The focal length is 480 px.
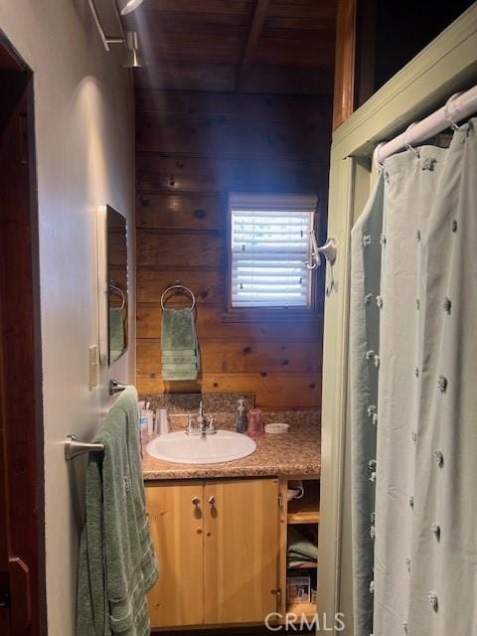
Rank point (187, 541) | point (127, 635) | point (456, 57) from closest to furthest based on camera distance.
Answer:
point (456, 57) < point (127, 635) < point (187, 541)

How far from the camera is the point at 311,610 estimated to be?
218 cm

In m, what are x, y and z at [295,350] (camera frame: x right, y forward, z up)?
(0.31, 2.56, -0.17)

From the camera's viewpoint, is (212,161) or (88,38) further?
(212,161)

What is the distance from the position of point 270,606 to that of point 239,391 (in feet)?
3.27

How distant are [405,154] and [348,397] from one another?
26.7 inches

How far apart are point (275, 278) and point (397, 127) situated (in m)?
1.49

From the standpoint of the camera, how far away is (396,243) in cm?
102

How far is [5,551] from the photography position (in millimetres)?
860

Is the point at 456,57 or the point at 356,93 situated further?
the point at 356,93

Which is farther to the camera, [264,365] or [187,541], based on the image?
[264,365]

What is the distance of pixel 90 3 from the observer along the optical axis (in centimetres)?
121

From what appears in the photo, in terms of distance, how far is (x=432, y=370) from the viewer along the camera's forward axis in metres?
0.83

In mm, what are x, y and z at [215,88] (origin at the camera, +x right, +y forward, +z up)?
(-117, 2398, 1149)

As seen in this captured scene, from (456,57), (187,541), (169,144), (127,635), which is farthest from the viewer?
(169,144)

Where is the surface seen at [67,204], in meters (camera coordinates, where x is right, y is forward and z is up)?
(-0.39, 1.09, 0.26)

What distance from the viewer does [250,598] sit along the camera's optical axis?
210 centimetres

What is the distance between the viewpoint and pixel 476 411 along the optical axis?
2.40 feet

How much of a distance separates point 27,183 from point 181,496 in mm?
1550

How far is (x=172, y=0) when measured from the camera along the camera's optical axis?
5.92 ft

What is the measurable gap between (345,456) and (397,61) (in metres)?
1.11

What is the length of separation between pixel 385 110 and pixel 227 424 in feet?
5.96

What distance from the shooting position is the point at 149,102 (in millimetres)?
2393
